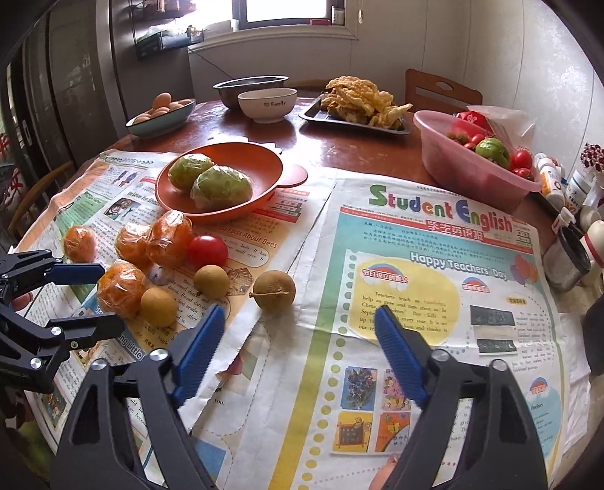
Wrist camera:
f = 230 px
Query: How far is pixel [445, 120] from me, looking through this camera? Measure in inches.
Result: roughly 11.1 inches
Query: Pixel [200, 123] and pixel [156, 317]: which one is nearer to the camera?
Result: pixel [156, 317]
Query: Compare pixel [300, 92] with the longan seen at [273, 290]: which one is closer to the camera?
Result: the longan seen at [273, 290]
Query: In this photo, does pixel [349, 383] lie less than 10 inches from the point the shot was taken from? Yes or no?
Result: yes
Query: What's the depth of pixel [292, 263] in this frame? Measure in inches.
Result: roughly 6.8 inches
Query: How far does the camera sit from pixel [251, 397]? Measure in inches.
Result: roughly 4.3 inches
